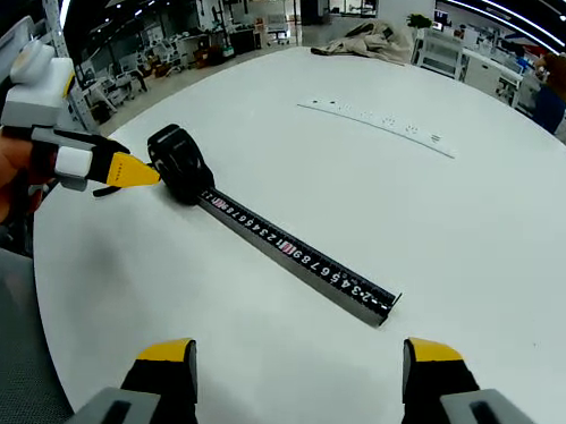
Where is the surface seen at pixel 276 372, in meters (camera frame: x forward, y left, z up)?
(0.151, 0.007, -0.120)

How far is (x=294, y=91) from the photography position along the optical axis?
1.593 feet

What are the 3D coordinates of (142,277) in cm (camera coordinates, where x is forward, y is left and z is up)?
(21.8, 15.2, -6.6)

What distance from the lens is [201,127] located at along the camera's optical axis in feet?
1.37

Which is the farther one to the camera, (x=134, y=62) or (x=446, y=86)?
(x=134, y=62)

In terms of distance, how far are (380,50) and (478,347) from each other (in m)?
0.97

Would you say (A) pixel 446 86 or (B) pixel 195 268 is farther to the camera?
(A) pixel 446 86

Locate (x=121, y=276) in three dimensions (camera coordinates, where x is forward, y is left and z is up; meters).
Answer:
(0.222, 0.185, -0.068)

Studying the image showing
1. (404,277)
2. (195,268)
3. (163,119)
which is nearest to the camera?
(404,277)

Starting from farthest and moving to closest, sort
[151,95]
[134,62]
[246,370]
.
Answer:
1. [134,62]
2. [151,95]
3. [246,370]

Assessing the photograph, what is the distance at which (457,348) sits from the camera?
0.14 m

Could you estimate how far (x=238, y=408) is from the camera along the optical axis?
0.13 meters

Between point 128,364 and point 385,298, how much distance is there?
9.38 inches

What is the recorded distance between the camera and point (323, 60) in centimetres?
68.5

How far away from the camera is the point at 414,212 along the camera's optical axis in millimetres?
234

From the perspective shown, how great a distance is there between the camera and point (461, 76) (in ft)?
6.04

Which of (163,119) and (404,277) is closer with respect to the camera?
(404,277)

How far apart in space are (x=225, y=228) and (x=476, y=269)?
26.8 centimetres

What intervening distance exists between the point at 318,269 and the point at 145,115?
63.1cm

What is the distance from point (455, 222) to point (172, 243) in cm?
31.5

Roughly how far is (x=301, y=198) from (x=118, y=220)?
0.834 ft

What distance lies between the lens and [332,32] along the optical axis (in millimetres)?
935

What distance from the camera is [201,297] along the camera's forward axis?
199mm
